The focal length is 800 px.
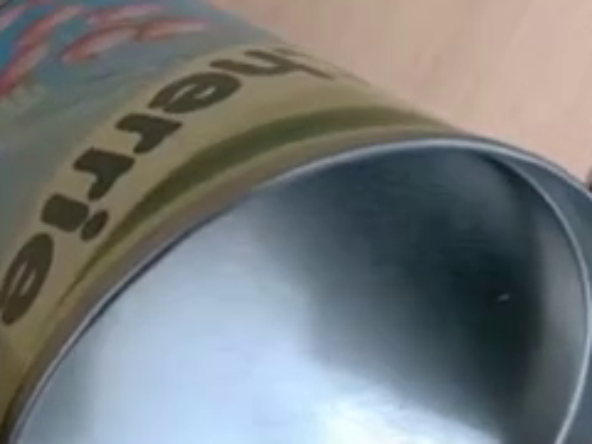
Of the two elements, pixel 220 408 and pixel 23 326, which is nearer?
pixel 23 326

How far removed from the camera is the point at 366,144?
6.8cm

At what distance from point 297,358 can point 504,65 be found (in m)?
0.129

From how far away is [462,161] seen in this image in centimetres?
8.5

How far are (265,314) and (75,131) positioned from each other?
29mm

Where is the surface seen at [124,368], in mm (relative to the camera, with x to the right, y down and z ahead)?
(-18, 15, 85)

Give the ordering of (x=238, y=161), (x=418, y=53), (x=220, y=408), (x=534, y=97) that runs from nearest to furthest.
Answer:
1. (x=238, y=161)
2. (x=220, y=408)
3. (x=418, y=53)
4. (x=534, y=97)

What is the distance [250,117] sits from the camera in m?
0.074

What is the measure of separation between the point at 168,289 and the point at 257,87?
24 mm

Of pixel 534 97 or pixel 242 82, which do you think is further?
pixel 534 97

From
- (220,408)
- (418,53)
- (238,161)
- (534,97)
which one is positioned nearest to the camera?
(238,161)

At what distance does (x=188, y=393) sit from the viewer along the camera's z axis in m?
0.090

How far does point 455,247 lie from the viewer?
9.1 centimetres

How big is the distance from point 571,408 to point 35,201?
65 millimetres

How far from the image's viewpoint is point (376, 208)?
0.088m

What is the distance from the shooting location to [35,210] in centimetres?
7.9

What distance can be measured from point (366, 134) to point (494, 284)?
0.104 ft

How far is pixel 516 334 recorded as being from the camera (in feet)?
0.316

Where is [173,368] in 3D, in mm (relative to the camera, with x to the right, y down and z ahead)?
(-14, 16, 88)

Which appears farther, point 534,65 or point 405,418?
point 534,65

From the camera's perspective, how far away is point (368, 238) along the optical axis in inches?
3.54

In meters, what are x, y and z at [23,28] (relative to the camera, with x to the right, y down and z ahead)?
(-0.044, -0.031, 0.121)
